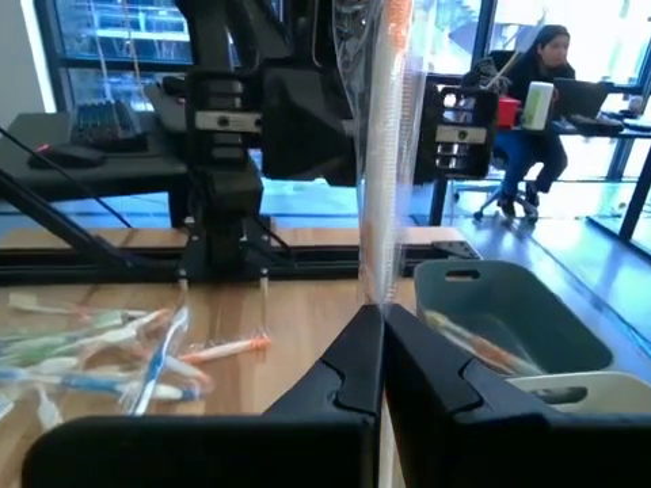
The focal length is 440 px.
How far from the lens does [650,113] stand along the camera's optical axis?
336.6 cm

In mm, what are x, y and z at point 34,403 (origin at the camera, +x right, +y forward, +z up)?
(-261, 401, -143)

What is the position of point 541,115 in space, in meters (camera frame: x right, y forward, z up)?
(1.071, 2.110, 0.634)

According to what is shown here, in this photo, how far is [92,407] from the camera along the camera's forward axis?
0.399 metres

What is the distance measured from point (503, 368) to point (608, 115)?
258.3cm

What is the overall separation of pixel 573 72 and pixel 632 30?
5.182 ft

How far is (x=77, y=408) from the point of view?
399mm

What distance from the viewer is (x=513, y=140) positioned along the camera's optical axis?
2.691 m

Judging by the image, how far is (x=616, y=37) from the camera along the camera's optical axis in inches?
129.44

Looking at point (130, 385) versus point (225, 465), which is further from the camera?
point (130, 385)

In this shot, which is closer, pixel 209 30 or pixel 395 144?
pixel 395 144

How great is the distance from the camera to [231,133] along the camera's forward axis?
0.260 m

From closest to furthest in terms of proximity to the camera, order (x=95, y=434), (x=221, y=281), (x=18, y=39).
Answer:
(x=95, y=434) < (x=221, y=281) < (x=18, y=39)

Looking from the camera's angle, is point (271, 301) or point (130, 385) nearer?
point (130, 385)

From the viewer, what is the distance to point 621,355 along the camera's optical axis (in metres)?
1.815

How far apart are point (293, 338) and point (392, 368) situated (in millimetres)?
435

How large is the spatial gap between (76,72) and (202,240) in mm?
3256

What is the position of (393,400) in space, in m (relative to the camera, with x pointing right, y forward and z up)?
(0.014, 0.086, -0.031)

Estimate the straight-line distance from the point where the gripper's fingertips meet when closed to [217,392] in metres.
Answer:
0.364

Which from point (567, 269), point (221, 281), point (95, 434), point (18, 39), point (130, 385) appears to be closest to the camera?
point (95, 434)

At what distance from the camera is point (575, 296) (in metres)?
2.252

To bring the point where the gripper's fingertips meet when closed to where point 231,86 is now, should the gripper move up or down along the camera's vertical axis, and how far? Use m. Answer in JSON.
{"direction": "up", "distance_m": 0.109}

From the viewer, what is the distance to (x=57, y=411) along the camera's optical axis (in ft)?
1.278

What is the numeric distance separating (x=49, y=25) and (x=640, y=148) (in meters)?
4.638

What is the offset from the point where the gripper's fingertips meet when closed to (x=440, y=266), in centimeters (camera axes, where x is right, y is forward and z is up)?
(12.5, 42.3, -0.9)

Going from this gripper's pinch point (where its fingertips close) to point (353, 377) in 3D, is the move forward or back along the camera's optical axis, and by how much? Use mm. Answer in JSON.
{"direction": "back", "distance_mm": 41}

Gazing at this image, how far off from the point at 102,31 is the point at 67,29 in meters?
0.223
